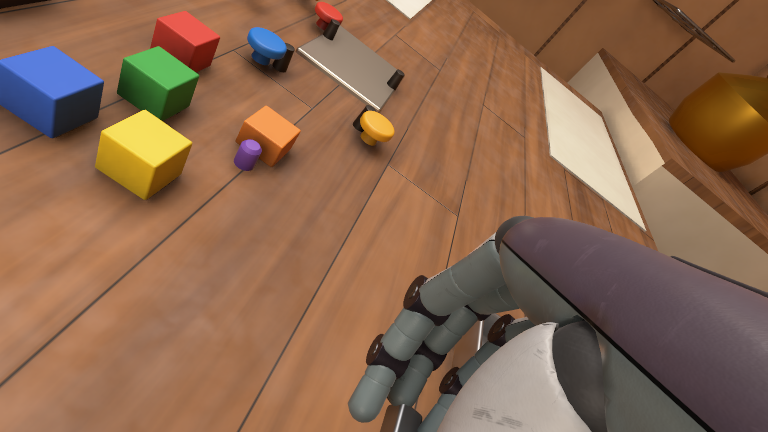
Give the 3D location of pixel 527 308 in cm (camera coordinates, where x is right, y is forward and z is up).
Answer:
(3.5, 10.3, -2.3)

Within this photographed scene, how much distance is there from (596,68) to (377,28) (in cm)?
158.0

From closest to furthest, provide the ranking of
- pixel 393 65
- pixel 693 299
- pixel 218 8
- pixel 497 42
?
pixel 693 299 < pixel 218 8 < pixel 393 65 < pixel 497 42

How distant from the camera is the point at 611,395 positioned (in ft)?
0.218

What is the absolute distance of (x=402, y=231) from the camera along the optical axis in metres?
0.486

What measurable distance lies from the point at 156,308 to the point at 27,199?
113 millimetres

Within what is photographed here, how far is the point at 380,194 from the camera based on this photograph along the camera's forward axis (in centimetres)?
50.7

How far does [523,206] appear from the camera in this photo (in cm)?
71.2

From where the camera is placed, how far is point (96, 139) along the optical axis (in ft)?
1.115

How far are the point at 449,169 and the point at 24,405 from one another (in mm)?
543

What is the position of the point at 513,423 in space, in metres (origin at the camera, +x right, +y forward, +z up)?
(0.023, 0.075, -0.037)

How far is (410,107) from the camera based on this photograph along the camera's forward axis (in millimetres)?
708

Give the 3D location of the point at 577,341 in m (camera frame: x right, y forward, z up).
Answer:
(0.035, 0.076, -0.023)

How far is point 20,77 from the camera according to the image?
0.292 m

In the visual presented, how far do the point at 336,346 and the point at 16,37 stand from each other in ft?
1.238

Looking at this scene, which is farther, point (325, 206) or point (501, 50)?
point (501, 50)

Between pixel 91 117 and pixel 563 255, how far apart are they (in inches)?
15.16

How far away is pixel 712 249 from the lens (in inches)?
48.82

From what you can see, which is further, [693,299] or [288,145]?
[288,145]

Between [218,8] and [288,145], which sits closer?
[288,145]

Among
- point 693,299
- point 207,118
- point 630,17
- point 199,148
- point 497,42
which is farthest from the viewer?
point 630,17

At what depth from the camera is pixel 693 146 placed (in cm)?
145.1

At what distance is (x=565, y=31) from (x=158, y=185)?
91.84 inches
